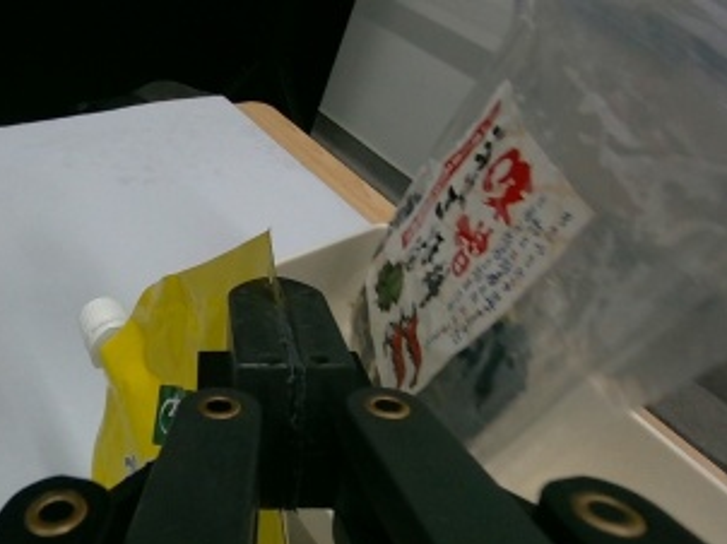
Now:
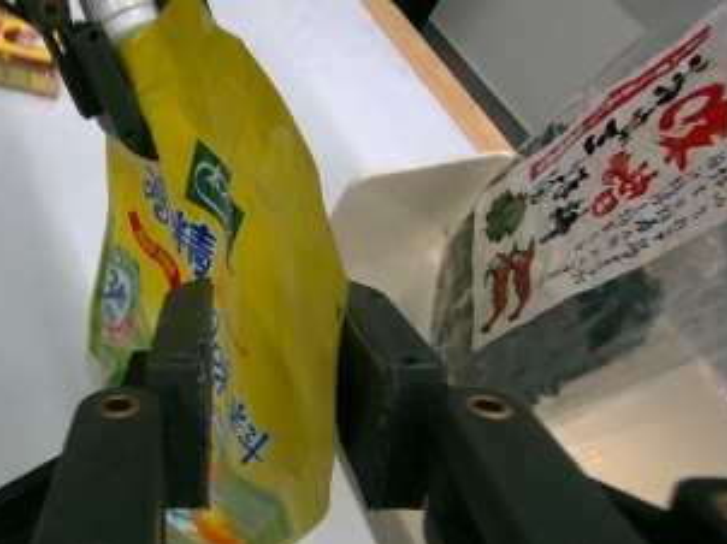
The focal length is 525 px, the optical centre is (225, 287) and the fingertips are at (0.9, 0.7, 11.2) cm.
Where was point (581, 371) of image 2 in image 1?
[475, 430]
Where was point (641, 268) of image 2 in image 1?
[503, 318]
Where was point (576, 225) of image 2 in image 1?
[443, 286]
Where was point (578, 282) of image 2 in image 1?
[456, 341]
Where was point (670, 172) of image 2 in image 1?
[500, 228]
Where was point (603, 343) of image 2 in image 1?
[485, 398]
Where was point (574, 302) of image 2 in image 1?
[457, 361]
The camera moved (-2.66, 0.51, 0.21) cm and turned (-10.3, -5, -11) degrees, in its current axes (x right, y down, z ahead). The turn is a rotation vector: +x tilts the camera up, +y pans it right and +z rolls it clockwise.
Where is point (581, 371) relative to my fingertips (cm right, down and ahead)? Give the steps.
Match in image 1: (475, 430)
Lens distortion: small
Without the rotation = (475, 430) rotated by (10.3, 5, 11) degrees = (498, 386)
Parallax in x = 498 - 581 = -83 px
Pixels from centre = 498 - 225 = 273 px
Depth = (focal length · move right - pixels from centre · move ahead) / parallax = (525 · (-2.66) - 273 · 0.21) / (-83) = (-1396.5 - 57.33) / (-83) = -1453.83 / (-83) = 17.5 cm
Right of the camera ≈ 12.0 cm
Down from the camera ≈ 2.8 cm
From the fingertips = (right, down, depth) - fingertips = (12.0, 2.8, 17.5) - (0.9, 0.7, 11.2) = (11.1, 2.1, 6.3) cm
Is that point where the fingertips would close? no
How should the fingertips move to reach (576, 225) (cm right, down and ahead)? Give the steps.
Match in image 1: (443, 286)
Lens distortion: small
Without the rotation = (443, 286) rotated by (10.3, 5, 11) degrees = (506, 238)
Parallax in x = 506 - 576 = -70 px
Pixels from centre = 506 - 225 = 281 px
Depth = (focal length · move right - pixels from centre · move ahead) / parallax = (525 · (-2.66) - 281 · 0.21) / (-70) = (-1396.5 - 59.01) / (-70) = -1455.51 / (-70) = 20.8 cm
Right of the camera = (x - centre x) · depth / focal length = (576 - 225) · 20.8 / 525 = 13.9 cm
Down from the camera = (y - centre y) · depth / focal length = (225 - 287) · 20.8 / 525 = -2.5 cm
From the fingertips = (right, down, depth) - fingertips = (13.9, -2.5, 20.8) - (0.9, 0.7, 11.2) = (13.0, -3.2, 9.6) cm
Is that point where the fingertips would close? no
